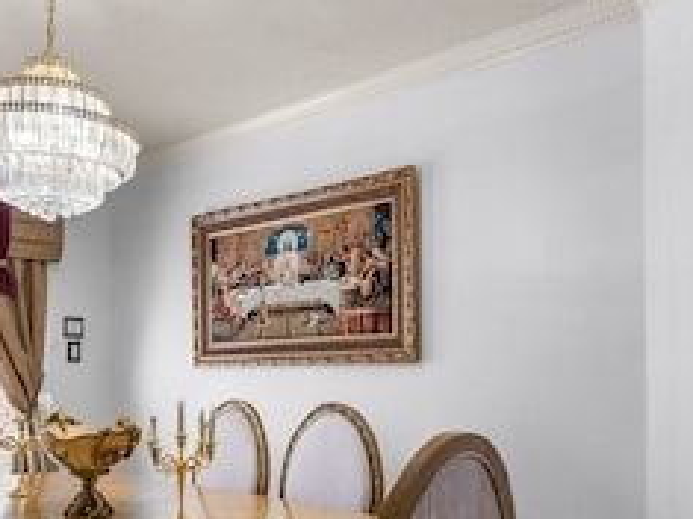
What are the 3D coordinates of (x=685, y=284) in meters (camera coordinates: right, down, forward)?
(1.00, 0.10, 2.28)

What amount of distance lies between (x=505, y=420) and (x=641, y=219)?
84 centimetres

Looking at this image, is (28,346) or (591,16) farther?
(28,346)

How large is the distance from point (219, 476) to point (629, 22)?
7.33 feet

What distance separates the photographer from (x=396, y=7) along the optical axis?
2.70 m

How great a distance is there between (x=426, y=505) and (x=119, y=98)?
283 centimetres

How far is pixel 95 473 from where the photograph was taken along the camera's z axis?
205cm

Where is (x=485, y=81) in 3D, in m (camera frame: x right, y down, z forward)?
(0.52, -0.65, 3.00)

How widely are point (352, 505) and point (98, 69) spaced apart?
2.04 meters

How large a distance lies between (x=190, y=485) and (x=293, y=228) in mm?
1281

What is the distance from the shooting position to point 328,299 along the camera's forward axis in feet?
10.8

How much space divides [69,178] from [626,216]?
180 centimetres

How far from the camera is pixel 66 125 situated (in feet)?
7.15

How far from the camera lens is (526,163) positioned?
9.34 ft

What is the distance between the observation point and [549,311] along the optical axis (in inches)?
106

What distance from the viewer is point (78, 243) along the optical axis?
14.0ft

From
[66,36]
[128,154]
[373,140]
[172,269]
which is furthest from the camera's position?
[172,269]

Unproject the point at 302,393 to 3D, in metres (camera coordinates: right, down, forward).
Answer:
(-0.21, 0.64, 3.37)

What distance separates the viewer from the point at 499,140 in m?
2.93

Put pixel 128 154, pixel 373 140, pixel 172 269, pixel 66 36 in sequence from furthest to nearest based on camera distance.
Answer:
pixel 172 269 > pixel 373 140 > pixel 66 36 > pixel 128 154

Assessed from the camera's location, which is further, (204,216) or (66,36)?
(204,216)

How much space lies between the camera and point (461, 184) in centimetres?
301
